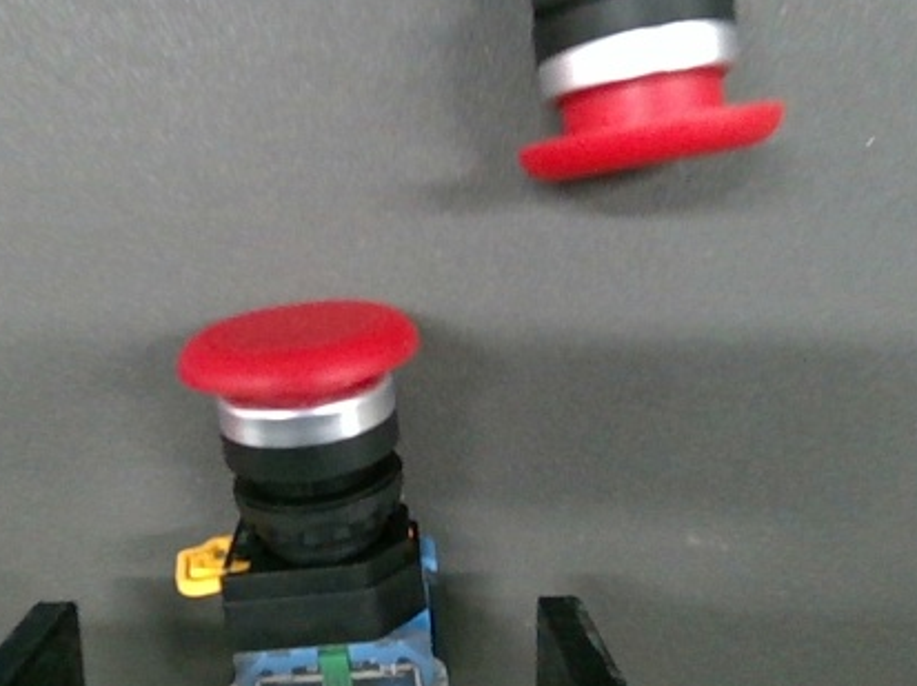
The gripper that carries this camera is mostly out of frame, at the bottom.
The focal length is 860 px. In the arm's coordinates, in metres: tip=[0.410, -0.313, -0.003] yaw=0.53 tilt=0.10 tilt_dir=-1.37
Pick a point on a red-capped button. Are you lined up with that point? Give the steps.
Red-capped button: pixel (311, 551)
Spot straight below the gripper: (312, 663)
Offset right in the image ≈ 0.003 m
Offset up in the image ≈ 0.031 m
Image right, in the arm's axes = (cos(yaw), sin(yaw)) = (cos(0.53), sin(0.53)) = (0.863, 0.506)
Image up, in the arm's axes = (-sin(yaw), cos(yaw)) = (-0.506, 0.863)
Move = offset right * image right + offset up * image up = 0.003 * (0.863, 0.506) + 0.031 * (-0.506, 0.863) = (-0.013, 0.028) m
New position = tip + move = (0.410, -0.313) + (-0.013, 0.028) = (0.397, -0.285) m
Length of the move = sqrt((-0.013)^2 + 0.028^2) = 0.031 m
Lined up (within 0.02 m)? 0.031 >= 0.02, so no
